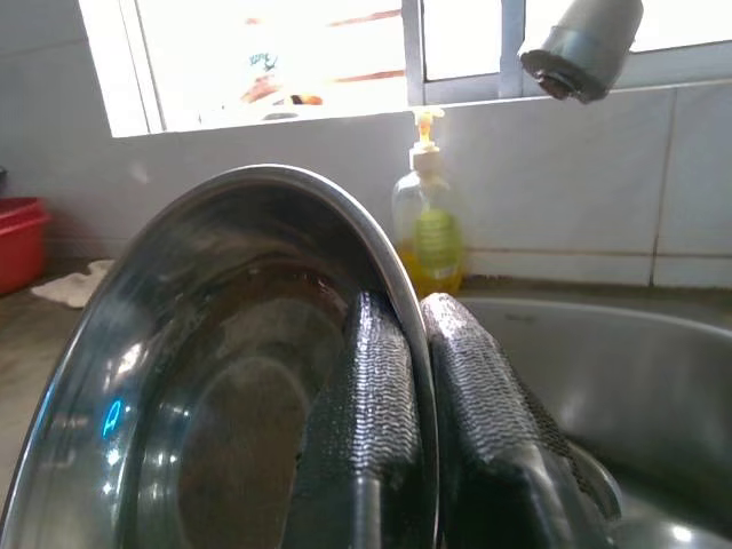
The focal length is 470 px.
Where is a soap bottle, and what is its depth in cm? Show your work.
Pixel: (426, 208)
Edge pixels: (393, 205), (456, 198)
Size in pixels = √((456 - 393)² + (205 - 198)²) = 63 px
Real size ≈ 6.5 cm
Depth = focal length × real size / size in pixels = 470 × 6.5 / 63 = 48.5 cm
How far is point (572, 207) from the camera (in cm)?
47.2
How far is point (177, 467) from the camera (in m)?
0.171
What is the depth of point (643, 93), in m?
0.420
